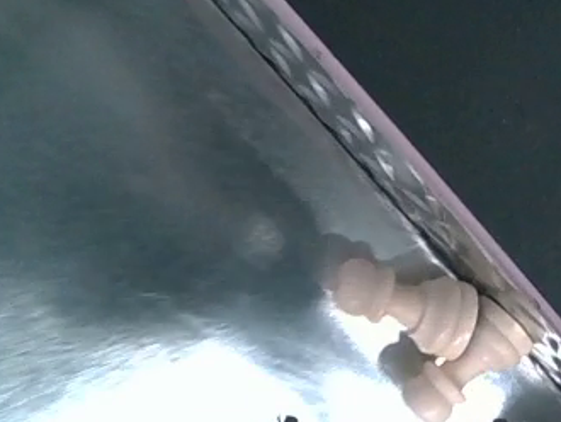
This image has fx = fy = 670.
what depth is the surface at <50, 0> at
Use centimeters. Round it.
13 cm.
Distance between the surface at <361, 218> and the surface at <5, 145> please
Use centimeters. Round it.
7 cm
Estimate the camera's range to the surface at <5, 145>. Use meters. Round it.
About 0.13 m.
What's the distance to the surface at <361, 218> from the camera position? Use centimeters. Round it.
14 cm or so.
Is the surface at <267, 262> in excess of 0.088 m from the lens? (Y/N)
Y
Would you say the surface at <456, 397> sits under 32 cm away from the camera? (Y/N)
Y
